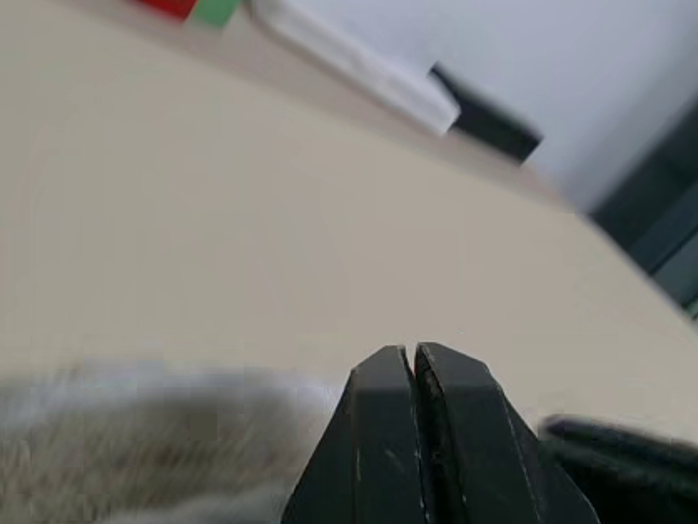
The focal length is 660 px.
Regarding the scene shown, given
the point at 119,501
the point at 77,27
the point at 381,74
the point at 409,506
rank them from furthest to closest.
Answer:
the point at 381,74 > the point at 77,27 > the point at 119,501 > the point at 409,506

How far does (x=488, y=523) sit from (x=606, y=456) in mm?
53

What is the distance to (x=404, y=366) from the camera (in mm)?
87

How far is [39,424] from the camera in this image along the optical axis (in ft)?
0.301

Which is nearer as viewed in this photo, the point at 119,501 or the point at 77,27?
the point at 119,501

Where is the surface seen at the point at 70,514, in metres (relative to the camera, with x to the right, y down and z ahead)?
(-0.035, 0.032, 0.080)

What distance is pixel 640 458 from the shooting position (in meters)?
0.104

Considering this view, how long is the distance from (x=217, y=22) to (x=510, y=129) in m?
0.382

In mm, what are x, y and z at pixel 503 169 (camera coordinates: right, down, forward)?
(160, -95, 692)

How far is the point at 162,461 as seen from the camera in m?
0.095

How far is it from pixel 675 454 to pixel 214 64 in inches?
13.35

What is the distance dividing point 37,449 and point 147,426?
0.017 m

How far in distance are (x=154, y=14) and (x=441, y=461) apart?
38.2 cm

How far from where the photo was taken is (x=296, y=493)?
0.064 m

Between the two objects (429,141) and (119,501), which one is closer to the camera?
(119,501)

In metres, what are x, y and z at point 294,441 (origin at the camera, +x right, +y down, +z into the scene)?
(-0.009, 0.030, 0.106)

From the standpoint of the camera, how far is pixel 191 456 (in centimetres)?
9.8

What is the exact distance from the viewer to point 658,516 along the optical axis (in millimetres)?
95

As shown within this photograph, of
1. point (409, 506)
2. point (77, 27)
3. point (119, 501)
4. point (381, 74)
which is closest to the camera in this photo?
point (409, 506)

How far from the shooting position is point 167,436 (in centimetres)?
10.0

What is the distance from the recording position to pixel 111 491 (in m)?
0.086

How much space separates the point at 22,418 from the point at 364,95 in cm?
50.7

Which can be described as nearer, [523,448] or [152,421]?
[523,448]
